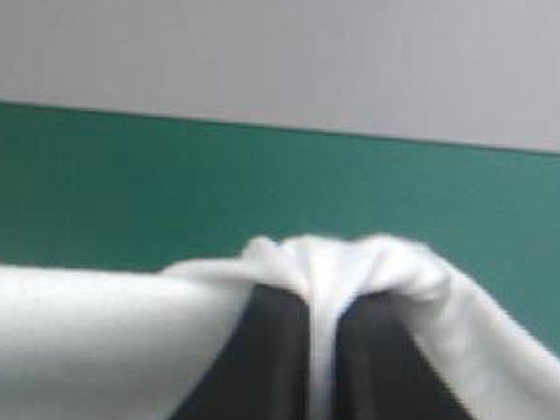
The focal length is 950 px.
Taking depth into account, the point at (302, 87) and the point at (96, 81) are 0.39 m apart.
The point at (133, 77) appears at a camera distance of 1.72 m.
The z-distance from the camera to the point at (302, 87) is 1.62 m.
The distance between the lens and the point at (294, 282) is 0.11 m.
The camera's distance to the point at (139, 162) comes out to 0.70 m.
Of the point at (192, 71) and the point at (18, 165), the camera is farther from the point at (192, 71).
